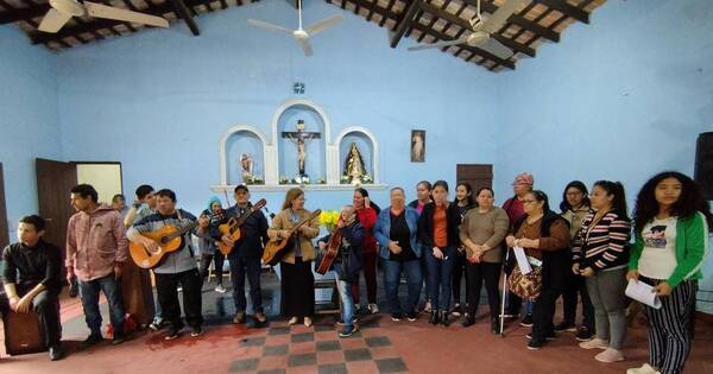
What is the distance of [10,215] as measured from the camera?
444 cm

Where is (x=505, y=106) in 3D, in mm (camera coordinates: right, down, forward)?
(3300, -1788, 6863)

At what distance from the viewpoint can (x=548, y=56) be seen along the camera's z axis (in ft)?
18.1

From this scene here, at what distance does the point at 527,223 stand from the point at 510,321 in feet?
4.12

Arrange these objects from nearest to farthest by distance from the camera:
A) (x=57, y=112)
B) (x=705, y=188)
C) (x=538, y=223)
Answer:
(x=538, y=223) → (x=705, y=188) → (x=57, y=112)

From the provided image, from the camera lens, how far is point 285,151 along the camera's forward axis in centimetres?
660

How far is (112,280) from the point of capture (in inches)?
117

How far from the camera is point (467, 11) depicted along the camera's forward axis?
5.41 m

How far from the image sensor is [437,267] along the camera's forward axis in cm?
320

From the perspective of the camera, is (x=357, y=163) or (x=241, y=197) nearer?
(x=241, y=197)

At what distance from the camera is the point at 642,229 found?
2152mm

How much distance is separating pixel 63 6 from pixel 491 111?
717cm

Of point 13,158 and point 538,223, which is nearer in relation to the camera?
point 538,223

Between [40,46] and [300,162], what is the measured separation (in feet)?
15.6

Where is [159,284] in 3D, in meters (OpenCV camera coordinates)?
(-1.88, 0.93, 2.97)

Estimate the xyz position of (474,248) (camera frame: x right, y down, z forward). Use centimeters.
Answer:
(112, 58, 293)

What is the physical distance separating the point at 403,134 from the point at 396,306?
14.1 feet

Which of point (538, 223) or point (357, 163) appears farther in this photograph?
point (357, 163)

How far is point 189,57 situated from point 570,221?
680 centimetres

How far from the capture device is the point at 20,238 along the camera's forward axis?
2.71 m

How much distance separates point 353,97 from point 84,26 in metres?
4.80

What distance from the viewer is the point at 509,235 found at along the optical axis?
9.37 feet

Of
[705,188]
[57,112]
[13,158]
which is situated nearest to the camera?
[705,188]
